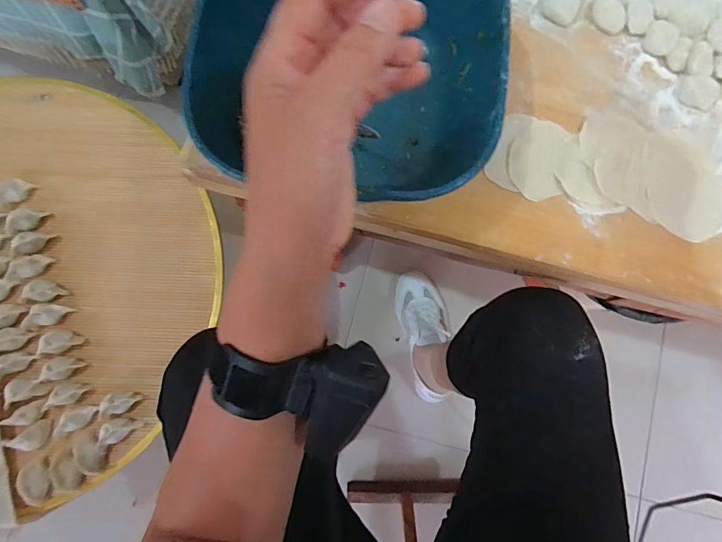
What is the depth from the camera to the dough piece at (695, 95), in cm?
38.0
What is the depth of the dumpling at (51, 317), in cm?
50.9
